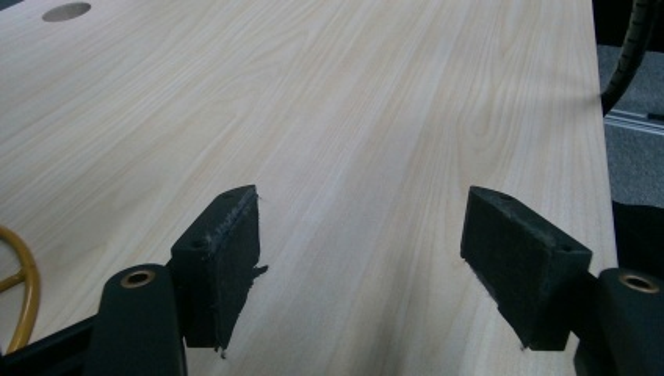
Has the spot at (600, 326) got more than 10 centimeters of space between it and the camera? No
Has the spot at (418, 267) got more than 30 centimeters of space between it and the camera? No
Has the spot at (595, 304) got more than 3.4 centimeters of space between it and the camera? Yes
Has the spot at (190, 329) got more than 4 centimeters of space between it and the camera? Yes
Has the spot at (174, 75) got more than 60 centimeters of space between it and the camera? No
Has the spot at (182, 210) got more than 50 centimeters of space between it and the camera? No
